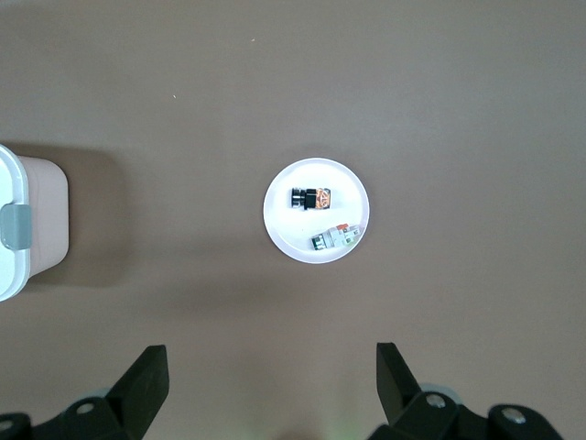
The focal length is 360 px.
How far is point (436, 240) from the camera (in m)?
0.636
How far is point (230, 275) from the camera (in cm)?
65.8
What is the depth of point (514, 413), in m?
0.095
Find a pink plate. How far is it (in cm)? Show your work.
Pixel: (284, 229)
Edges: (263, 203), (369, 218)
Apparent size = √((369 − 263)² + (218 − 203)²) = 107 px
Physical size ≈ 18.8 cm
Depth = focal length × physical size / apparent size = 360 × 18.8 / 107 = 63.3 cm
